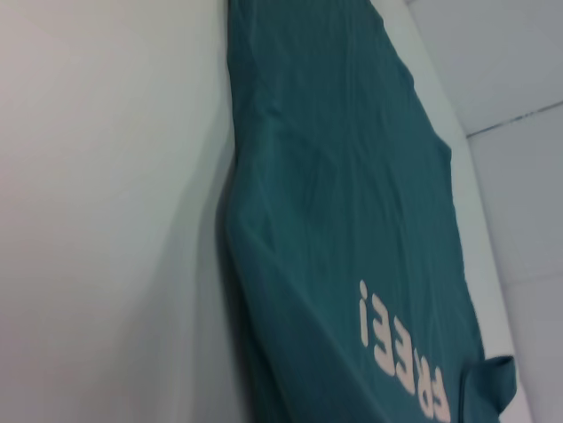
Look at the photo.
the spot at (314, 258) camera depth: 12.7 in.
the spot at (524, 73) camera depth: 43.6 in.
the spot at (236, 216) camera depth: 9.7 in.
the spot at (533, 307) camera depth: 38.4 in.
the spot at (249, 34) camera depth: 13.2 in.
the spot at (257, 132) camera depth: 11.6 in.
